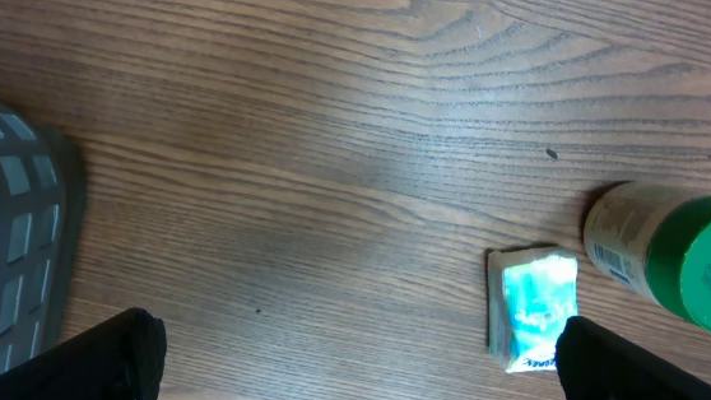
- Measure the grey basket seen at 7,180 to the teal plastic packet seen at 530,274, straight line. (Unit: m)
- Close to 0.272 m.
